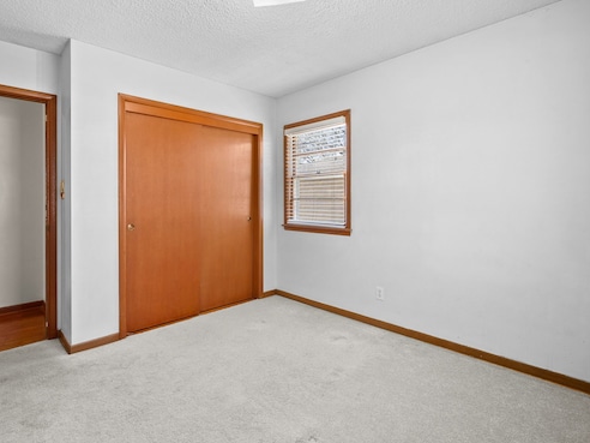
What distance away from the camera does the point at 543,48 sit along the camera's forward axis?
242 centimetres

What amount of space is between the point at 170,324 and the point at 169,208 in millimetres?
1193

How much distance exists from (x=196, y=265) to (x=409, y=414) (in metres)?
2.43

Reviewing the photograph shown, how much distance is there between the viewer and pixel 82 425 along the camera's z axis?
1.77 meters

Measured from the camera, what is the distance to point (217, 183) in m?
3.78

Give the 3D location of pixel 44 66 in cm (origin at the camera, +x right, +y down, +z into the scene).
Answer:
(-227, -140, 272)

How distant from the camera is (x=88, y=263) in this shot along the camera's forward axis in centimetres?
270

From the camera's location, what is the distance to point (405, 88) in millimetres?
3105

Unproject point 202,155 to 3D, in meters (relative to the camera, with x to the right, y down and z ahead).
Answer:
(-1.06, -0.75, 3.58)

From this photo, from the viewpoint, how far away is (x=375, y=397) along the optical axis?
219 cm

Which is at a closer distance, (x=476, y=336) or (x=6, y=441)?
(x=6, y=441)

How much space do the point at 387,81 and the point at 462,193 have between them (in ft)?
4.23

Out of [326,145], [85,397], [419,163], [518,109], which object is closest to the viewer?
[85,397]

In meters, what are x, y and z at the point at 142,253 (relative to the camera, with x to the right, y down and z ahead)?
(-1.51, 0.32, 3.11)

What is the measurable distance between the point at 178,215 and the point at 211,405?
196cm

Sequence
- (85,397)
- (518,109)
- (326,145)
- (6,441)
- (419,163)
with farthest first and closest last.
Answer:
(326,145) > (419,163) > (518,109) > (85,397) > (6,441)

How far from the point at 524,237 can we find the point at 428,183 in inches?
31.8

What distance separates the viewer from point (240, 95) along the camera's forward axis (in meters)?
3.90

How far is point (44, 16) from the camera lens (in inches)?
85.7

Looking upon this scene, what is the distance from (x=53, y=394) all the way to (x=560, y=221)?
3.58 m

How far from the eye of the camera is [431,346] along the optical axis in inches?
118

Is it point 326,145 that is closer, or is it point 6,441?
point 6,441
